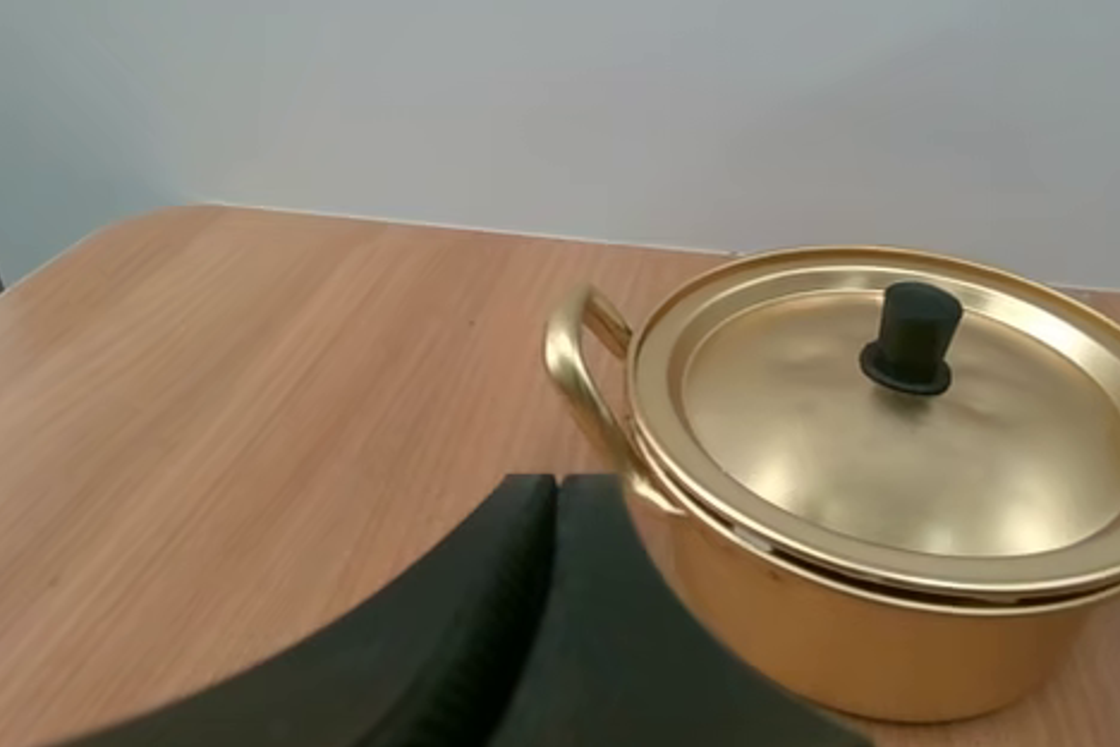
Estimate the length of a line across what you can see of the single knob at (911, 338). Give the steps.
Real size ≈ 3.1 cm
Endpoints: (901, 390), (922, 283)
Size in pixels = √((922 - 901)² + (390 - 283)²) = 109 px
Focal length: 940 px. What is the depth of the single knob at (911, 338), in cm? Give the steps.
Distance = focal length · real size / size in pixels = 940 · 3.1 / 109 = 26.7 cm
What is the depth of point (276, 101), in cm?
49.2
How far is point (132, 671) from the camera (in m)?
0.256
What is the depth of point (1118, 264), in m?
0.479
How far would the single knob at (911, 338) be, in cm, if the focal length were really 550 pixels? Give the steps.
Distance = focal length · real size / size in pixels = 550 · 3.1 / 109 = 15.6 cm
